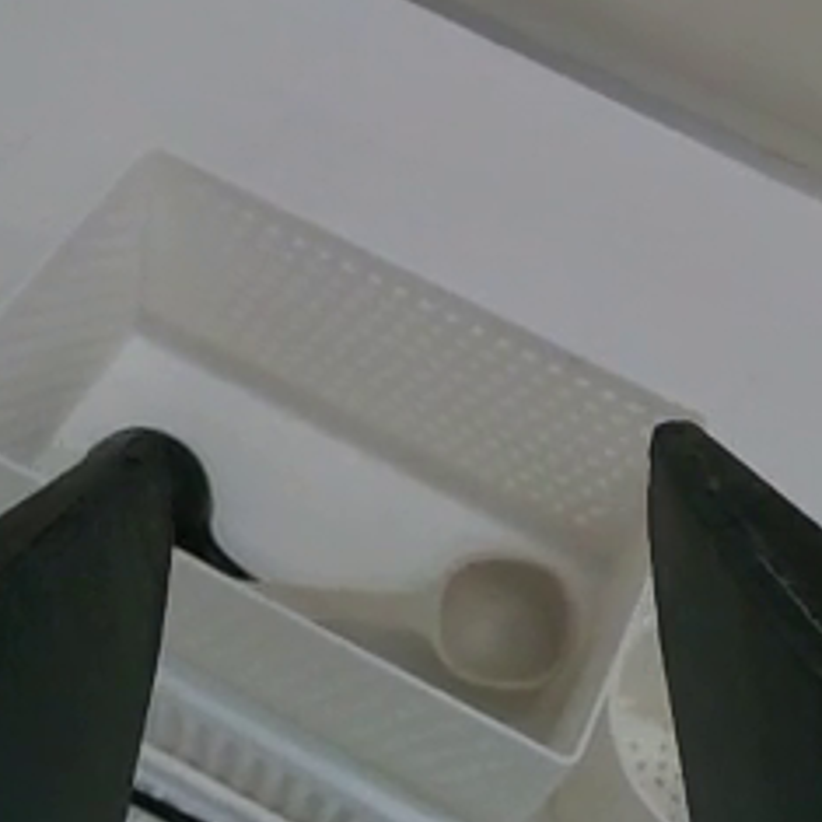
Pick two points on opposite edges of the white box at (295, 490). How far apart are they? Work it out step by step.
True size ≈ 13.4 cm
Edge pixels: (204, 673), (404, 272)
Size in the image = √((404 − 204)² + (673 − 272)²) = 448 px
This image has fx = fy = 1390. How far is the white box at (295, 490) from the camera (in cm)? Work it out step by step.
Distance = focal length × true size / size in the image = 1390 × 13.4 / 448 = 41.6 cm
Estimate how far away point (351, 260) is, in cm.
43.9
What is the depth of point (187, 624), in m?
0.38
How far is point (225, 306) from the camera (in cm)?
48.3
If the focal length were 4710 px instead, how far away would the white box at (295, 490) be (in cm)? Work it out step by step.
Distance = focal length × true size / size in the image = 4710 × 13.4 / 448 = 140.9 cm
